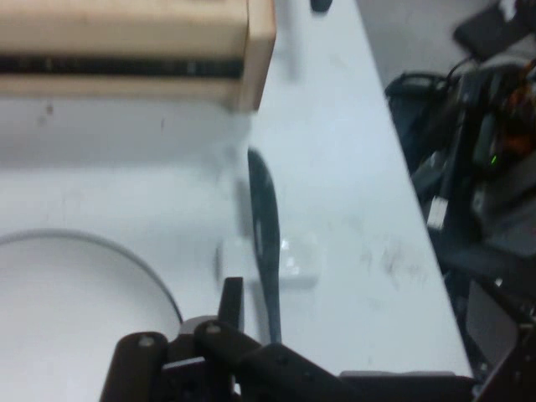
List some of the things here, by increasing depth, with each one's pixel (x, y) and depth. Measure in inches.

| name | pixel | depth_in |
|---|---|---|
| wooden box | [220, 51] | 12.7 |
| white plate | [67, 299] | 13.3 |
| black knife | [264, 204] | 13.9 |
| clear plastic object | [302, 255] | 13.9 |

